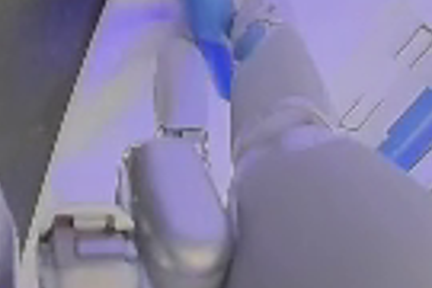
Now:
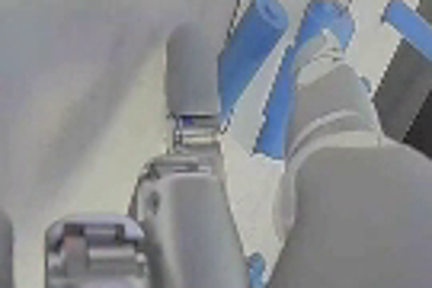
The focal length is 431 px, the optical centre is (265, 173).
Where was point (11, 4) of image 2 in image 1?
out of view
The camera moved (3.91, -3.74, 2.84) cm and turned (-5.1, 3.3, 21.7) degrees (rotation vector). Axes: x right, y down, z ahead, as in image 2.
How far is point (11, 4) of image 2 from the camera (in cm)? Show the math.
Match in image 1: out of view, so can't triangulate
Depth by eye: about 8.7 cm
